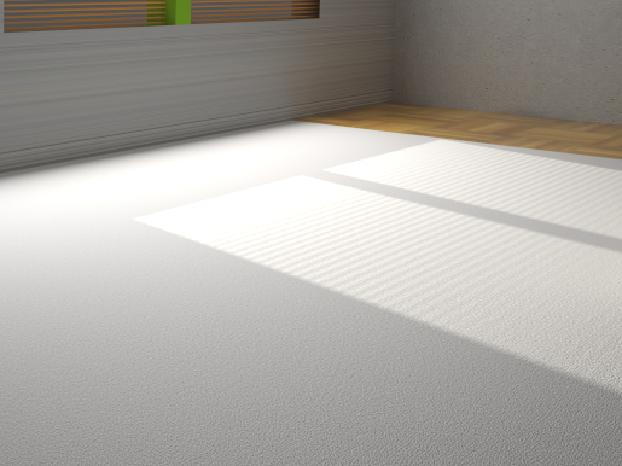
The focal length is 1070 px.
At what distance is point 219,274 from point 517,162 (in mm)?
2691

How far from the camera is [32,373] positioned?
8.55ft

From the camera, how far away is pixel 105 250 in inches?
146

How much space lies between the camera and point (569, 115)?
747 cm

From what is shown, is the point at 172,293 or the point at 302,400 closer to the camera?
the point at 302,400

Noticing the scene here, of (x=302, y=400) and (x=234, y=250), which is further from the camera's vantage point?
(x=234, y=250)

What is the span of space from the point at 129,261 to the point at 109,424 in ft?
4.22

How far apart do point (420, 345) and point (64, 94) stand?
9.54 ft

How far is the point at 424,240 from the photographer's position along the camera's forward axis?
4030 mm

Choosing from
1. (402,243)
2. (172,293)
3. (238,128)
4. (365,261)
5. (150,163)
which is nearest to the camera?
(172,293)

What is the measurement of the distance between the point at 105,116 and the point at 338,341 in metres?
2.95

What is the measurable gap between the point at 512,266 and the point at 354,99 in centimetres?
409

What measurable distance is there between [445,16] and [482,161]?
2.39 metres

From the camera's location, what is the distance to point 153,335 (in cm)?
291

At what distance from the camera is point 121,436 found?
7.56 ft

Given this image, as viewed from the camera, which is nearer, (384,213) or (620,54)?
(384,213)

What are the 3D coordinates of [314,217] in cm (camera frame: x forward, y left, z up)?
(432, -1, 6)

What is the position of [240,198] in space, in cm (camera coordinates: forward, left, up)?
(462, 30, 15)

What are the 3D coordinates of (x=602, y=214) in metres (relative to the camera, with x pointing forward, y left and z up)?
(4.59, -1.20, 0.09)

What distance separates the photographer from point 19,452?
2205 millimetres

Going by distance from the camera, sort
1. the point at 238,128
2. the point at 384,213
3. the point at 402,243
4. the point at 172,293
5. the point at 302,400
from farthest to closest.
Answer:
1. the point at 238,128
2. the point at 384,213
3. the point at 402,243
4. the point at 172,293
5. the point at 302,400

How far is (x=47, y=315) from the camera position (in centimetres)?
302

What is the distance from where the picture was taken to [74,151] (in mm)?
5352
